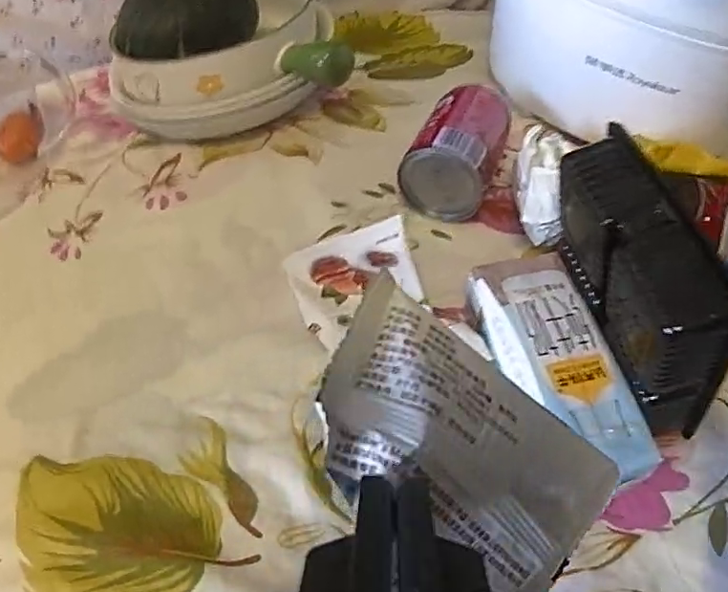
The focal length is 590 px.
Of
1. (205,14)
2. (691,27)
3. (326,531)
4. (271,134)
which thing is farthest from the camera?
(271,134)

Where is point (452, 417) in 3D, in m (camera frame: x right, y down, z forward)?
(0.021, 0.029, 0.138)

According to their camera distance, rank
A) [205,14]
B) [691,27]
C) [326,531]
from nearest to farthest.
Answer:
[326,531] < [691,27] < [205,14]

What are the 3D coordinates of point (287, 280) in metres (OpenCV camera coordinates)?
(-0.041, -0.008, 0.312)

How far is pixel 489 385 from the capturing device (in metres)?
0.14

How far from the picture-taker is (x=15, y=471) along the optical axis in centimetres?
23.7

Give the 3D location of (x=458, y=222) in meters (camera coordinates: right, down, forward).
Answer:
(0.055, -0.044, 0.341)

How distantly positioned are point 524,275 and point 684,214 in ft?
0.28

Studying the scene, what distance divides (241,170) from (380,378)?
268mm

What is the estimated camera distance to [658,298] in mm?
189

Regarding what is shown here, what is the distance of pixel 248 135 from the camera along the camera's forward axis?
39.4 centimetres

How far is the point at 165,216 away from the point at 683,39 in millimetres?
336

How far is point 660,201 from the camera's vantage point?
20.5 cm

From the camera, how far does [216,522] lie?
230 mm

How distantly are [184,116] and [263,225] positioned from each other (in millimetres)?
97

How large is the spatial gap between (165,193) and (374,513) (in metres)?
0.30

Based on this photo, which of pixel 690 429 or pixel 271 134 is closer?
pixel 690 429

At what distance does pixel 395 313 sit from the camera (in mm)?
143

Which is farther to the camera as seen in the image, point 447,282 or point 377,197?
point 377,197

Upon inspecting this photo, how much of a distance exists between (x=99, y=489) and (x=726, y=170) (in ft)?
1.29

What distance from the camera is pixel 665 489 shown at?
0.23m

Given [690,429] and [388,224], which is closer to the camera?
[690,429]

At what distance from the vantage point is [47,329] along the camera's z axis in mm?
290
